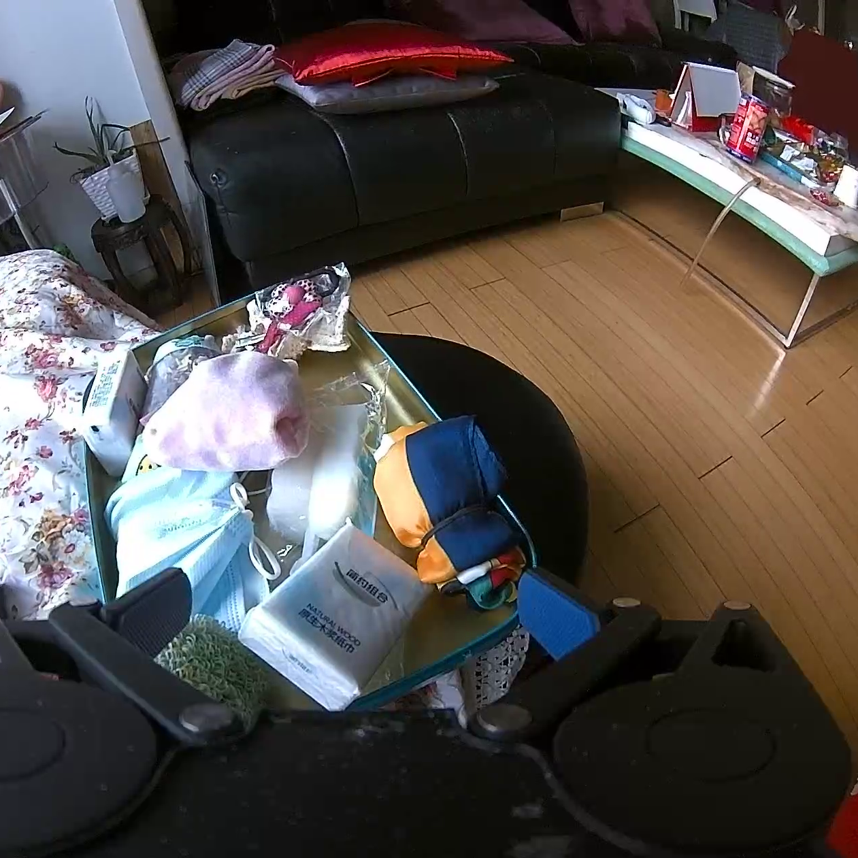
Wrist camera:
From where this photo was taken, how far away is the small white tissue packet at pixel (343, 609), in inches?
7.3

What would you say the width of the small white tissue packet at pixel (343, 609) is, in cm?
4.8

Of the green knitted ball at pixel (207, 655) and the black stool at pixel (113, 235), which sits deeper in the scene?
black stool

